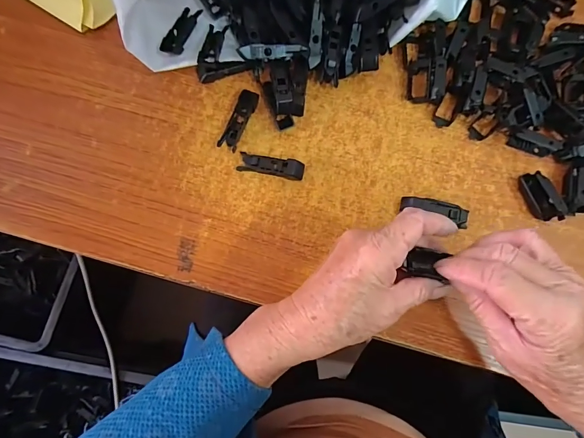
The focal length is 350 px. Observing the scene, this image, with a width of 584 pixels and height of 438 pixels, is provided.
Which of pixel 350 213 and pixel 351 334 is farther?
pixel 350 213

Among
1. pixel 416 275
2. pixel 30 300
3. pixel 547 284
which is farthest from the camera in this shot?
pixel 30 300

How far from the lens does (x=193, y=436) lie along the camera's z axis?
23.6cm

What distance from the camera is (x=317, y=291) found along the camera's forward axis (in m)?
0.245

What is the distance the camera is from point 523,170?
369mm

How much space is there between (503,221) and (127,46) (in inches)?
16.17

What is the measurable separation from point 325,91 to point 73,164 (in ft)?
0.909

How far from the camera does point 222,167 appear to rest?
1.208ft

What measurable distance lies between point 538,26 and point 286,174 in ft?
1.042

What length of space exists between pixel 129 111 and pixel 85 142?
0.181 ft

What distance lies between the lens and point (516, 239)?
0.797 ft

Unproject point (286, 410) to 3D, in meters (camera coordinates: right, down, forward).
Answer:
(-0.005, 0.191, 0.352)

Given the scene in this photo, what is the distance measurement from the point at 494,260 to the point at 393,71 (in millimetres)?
250

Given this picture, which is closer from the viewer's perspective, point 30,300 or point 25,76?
point 25,76

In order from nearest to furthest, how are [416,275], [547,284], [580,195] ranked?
[547,284] → [416,275] → [580,195]

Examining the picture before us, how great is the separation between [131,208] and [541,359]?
0.359 metres

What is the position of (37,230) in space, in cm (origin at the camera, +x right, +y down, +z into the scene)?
(-25.2, 1.2, 34.9)

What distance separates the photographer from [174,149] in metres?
0.370

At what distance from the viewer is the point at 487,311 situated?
0.239 metres

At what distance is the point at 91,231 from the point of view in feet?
1.153

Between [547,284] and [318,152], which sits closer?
[547,284]

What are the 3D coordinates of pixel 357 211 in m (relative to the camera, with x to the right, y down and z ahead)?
(0.067, -0.007, 0.362)

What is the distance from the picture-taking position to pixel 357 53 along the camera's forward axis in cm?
37.0
